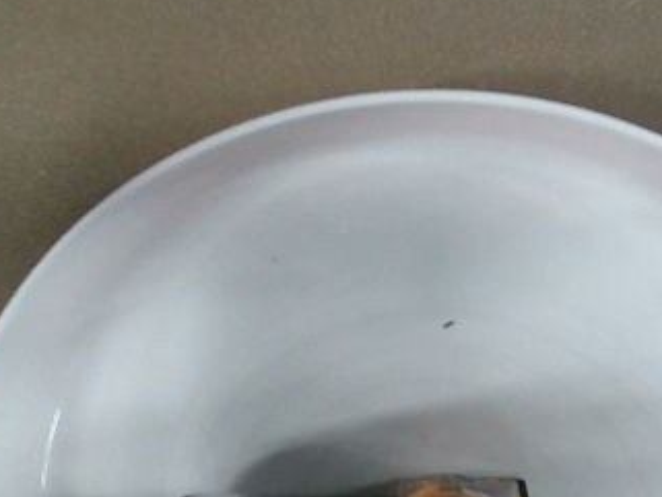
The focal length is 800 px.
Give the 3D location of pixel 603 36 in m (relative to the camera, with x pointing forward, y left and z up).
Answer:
(0.135, -0.047, 0.037)

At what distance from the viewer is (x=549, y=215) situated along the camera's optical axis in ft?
0.444

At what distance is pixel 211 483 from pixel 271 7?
92 millimetres

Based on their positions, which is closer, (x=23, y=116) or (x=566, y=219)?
(x=566, y=219)

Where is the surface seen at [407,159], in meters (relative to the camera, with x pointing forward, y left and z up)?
(0.136, -0.013, 0.015)

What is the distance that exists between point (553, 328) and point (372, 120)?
5.1 centimetres

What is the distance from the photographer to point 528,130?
126 millimetres

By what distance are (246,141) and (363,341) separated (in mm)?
44

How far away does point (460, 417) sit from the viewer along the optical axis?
15.1 centimetres

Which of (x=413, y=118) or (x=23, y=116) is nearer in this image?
(x=413, y=118)

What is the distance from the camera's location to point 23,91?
15.4cm

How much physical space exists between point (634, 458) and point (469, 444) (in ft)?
0.103

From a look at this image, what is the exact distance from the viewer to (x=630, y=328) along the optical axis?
0.140 meters

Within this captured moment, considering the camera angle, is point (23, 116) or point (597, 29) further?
point (23, 116)

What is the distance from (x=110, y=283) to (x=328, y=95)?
5.2 cm

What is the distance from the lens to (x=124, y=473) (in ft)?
0.534

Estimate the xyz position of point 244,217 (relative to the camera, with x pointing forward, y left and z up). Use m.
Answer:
(0.144, 0.015, 0.005)

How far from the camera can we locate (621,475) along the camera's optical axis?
147mm

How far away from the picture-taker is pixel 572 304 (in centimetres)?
14.1

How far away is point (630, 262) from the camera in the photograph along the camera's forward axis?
0.445ft

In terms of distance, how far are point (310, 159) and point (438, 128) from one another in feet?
0.074
